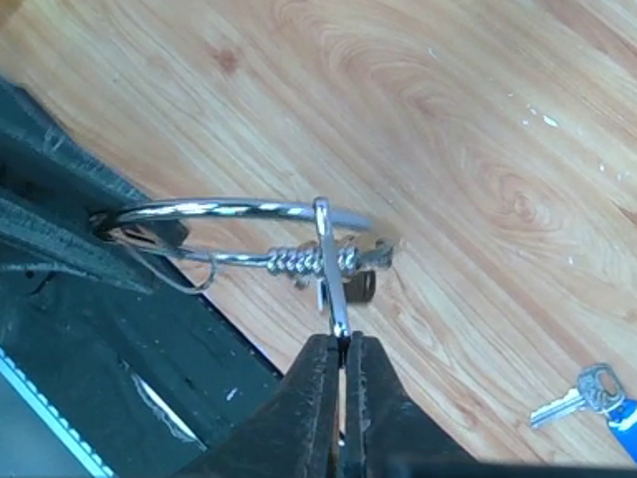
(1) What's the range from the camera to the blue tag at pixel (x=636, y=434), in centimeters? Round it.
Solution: 37
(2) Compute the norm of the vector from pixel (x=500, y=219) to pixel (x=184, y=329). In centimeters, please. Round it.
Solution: 20
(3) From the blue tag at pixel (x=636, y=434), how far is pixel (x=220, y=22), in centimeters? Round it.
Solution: 34
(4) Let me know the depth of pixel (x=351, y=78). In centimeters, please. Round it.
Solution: 43
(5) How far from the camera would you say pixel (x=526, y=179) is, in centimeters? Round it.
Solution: 40
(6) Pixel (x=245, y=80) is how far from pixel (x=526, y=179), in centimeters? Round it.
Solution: 18
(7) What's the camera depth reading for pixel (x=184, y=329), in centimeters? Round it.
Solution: 44
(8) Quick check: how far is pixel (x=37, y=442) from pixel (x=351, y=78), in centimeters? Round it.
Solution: 30
